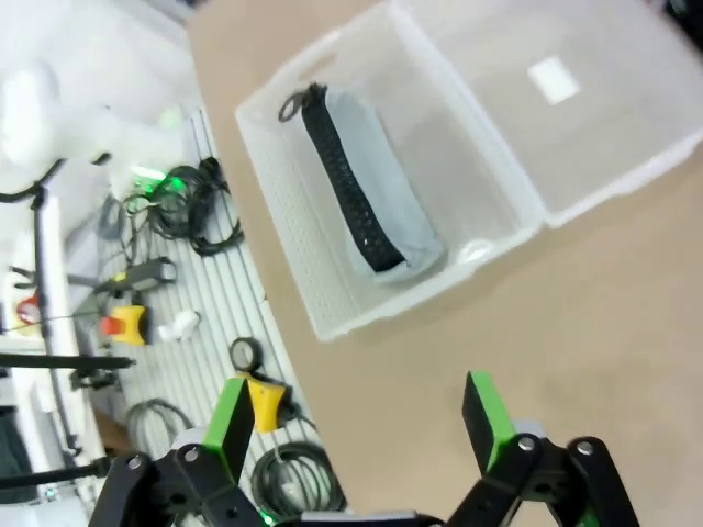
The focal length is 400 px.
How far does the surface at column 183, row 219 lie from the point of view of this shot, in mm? approximately 725 millimeters
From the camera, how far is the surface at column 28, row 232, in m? approximately 0.987 meters
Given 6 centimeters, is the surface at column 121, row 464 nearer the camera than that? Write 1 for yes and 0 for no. 0
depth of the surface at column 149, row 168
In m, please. approximately 0.735 meters
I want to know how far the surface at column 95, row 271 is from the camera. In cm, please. approximately 89.6 centimeters
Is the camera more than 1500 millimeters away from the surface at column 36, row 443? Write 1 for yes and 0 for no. 0
